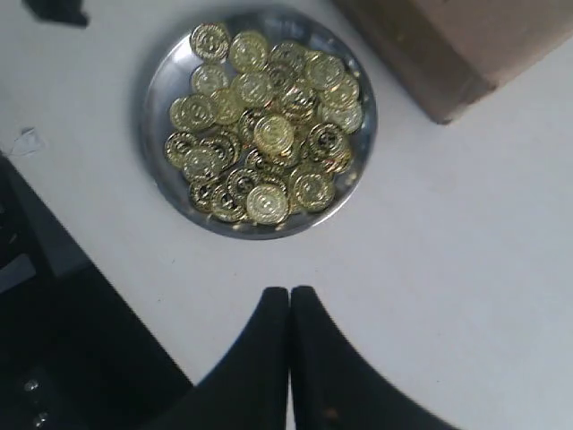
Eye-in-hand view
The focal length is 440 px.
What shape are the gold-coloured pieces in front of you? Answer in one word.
Round

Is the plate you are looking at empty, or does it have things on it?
The plate has a pile of gold-coloured coins on it.

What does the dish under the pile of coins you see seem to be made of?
It seems to be made of shiny metal.

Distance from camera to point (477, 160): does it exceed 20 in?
No

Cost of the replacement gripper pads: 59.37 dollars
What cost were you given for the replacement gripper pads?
The replacement gripper pads cost 59.37 dollars.

